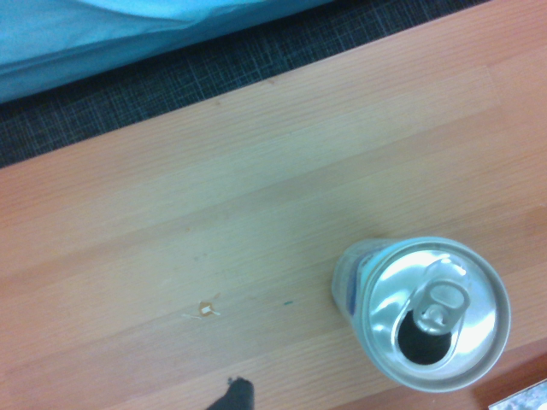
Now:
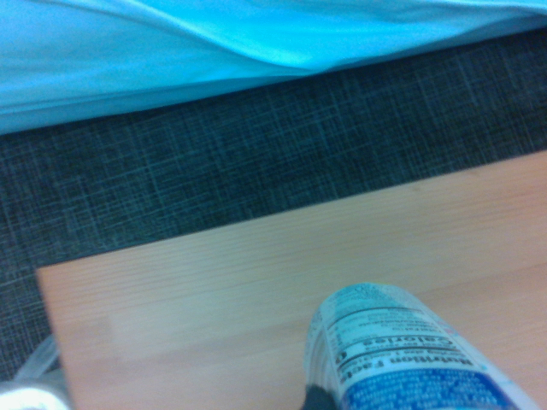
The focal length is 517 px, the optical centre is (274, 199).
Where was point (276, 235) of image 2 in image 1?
[91, 157]
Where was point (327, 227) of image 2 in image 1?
[139, 145]
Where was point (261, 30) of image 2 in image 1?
out of view
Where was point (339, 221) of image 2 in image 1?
[150, 139]
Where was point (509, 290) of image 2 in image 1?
[313, 189]
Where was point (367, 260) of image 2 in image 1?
[178, 173]
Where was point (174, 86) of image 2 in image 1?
[61, 52]
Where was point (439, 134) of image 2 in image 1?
hidden
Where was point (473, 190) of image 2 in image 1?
[274, 97]
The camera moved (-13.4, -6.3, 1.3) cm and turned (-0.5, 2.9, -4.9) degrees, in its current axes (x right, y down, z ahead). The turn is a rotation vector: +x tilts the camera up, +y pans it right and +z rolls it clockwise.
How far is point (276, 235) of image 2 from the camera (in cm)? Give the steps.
In image 1: (91, 157)
Lens distortion: small
Without the rotation = (91, 157) rotated by (0.5, -2.9, 4.9) degrees = (65, 135)
Parallax in x = 65 − 276 = -211 px
Pixels from centre = 65 − 274 = -209 px
Depth = (focal length × move right − pixels from centre × move ahead) / parallax = (517 × (-13.4) − (-209) × 1.3) / (-211) = (-6927.8 − (-271.7)) / (-211) = -6656.1 / (-211) = 31.5 cm
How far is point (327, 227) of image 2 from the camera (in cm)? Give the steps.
In image 1: (139, 145)
Lens distortion: small
Without the rotation = (139, 145) rotated by (0.5, -2.9, 4.9) degrees = (116, 127)
Parallax in x = 116 − 327 = -211 px
Pixels from centre = 116 − 274 = -158 px
Depth = (focal length × move right − pixels from centre × move ahead) / parallax = (517 × (-13.4) − (-158) × 1.3) / (-211) = (-6927.8 − (-205.4)) / (-211) = -6722.4 / (-211) = 31.9 cm
